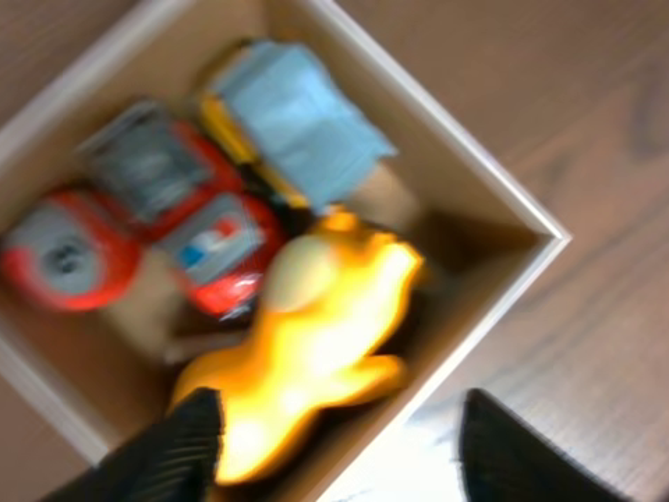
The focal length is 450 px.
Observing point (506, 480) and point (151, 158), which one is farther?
point (151, 158)

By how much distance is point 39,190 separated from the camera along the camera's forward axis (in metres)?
0.197

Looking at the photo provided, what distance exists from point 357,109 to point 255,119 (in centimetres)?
5.5

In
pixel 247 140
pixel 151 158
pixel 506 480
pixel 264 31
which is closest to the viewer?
pixel 506 480

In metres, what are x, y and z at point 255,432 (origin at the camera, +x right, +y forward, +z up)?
(-0.034, 0.196, -0.079)

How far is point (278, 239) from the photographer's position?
0.218m

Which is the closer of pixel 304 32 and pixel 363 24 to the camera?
pixel 304 32

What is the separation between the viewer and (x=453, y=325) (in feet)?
0.665

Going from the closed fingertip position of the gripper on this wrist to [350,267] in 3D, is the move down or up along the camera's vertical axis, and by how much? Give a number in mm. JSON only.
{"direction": "up", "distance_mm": 27}

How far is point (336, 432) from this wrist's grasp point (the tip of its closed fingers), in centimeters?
12.8

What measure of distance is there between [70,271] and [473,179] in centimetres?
18.2

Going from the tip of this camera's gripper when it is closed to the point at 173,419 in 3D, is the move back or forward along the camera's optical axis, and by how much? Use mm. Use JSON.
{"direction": "back", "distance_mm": 19}

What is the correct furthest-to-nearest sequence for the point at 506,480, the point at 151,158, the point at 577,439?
the point at 577,439
the point at 151,158
the point at 506,480

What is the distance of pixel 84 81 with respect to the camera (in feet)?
0.572

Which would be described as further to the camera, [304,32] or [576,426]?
[576,426]

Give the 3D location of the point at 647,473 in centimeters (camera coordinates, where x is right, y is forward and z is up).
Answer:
(19.4, 27.9, -13.8)

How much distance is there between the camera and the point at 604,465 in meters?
0.277

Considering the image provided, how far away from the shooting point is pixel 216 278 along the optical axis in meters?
0.207

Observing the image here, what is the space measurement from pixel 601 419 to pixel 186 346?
0.846 feet

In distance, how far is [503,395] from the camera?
0.905 ft

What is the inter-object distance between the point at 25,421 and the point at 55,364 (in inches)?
4.60

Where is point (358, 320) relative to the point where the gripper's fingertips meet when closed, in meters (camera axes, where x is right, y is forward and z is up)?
(0.012, 0.098, 0.004)

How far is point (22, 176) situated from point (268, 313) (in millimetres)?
116

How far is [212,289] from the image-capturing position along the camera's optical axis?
21.1 centimetres

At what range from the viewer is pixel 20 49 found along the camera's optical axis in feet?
0.892

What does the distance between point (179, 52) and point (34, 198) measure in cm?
9.2

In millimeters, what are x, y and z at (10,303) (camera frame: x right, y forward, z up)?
(-134, 185, -22)
